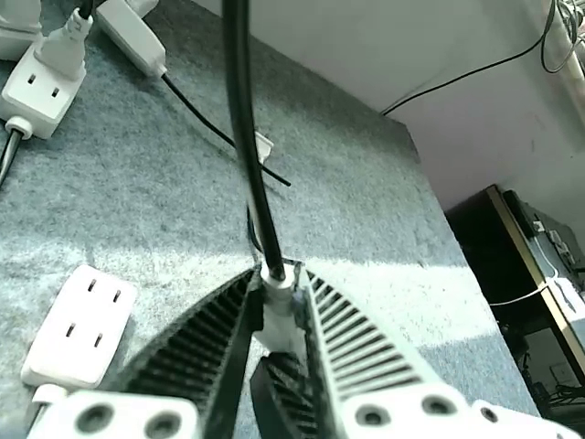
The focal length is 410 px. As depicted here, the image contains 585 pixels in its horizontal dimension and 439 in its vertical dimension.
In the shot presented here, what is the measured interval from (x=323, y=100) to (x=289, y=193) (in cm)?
20.8

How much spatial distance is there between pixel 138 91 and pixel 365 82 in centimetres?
38.0

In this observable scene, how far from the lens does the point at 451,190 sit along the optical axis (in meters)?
1.037

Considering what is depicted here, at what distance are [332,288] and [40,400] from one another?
129 millimetres

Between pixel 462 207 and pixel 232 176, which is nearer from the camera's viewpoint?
pixel 232 176

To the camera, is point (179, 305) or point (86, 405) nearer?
point (86, 405)

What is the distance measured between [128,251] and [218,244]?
64 mm

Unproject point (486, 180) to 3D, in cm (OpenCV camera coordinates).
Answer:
(48.0, -9.7, 102.9)

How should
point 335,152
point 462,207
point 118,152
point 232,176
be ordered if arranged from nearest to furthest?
point 118,152 → point 232,176 → point 335,152 → point 462,207

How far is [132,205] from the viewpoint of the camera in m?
0.243

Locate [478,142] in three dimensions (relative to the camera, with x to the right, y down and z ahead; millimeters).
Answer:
(375, -157, 839)

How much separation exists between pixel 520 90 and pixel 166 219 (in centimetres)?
68.2

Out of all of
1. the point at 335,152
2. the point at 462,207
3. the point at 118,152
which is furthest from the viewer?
the point at 462,207

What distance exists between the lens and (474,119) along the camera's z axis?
754 mm

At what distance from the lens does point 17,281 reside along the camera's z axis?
18.1 cm

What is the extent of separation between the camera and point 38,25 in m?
0.226

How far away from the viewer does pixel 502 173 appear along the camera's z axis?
1.010 meters

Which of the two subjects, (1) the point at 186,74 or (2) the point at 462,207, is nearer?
(1) the point at 186,74

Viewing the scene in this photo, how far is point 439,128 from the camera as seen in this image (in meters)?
0.751

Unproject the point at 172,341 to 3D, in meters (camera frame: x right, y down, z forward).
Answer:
(-0.027, 0.028, 0.094)

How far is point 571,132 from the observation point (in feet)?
2.952

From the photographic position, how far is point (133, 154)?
264 millimetres

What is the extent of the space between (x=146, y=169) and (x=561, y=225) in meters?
1.549
